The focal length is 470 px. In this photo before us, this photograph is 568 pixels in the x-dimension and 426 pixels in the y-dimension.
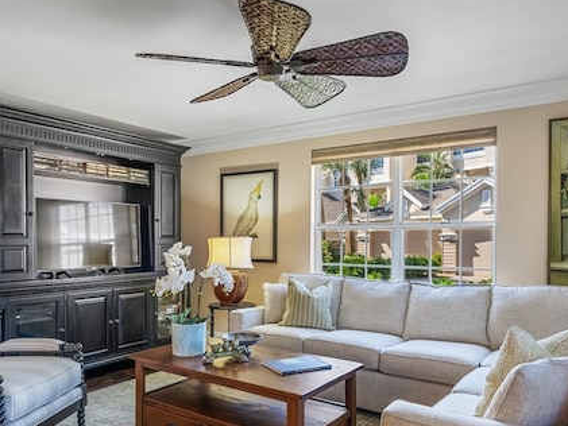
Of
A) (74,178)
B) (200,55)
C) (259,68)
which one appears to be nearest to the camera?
(259,68)

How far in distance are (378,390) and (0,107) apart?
3.53 metres

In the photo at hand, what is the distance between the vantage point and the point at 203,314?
554 cm

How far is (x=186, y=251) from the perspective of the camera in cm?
288

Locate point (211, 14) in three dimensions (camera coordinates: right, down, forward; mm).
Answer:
(-374, -1008, 2423)

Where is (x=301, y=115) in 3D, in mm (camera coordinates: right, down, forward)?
(157, -909, 4451)

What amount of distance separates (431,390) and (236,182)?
10.1 ft

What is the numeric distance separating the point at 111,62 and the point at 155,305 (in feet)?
8.66

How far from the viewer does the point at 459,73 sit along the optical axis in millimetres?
3365

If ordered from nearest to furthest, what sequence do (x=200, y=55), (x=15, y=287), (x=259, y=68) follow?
(x=259, y=68) < (x=200, y=55) < (x=15, y=287)

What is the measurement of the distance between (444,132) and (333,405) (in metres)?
2.51

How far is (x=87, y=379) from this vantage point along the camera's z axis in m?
4.00

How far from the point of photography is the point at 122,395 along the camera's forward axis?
3539 mm

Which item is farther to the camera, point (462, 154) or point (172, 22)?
point (462, 154)

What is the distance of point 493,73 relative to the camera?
3380 millimetres

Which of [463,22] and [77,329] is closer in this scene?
[463,22]

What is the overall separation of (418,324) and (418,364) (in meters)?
0.59

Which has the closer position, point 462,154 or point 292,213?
point 462,154

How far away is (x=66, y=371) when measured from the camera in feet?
8.64

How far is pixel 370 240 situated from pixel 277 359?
2104 millimetres

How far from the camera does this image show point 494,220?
3902 millimetres

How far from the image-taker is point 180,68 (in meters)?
3.16

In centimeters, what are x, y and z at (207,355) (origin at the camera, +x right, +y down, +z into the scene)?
(-46, 85, 272)
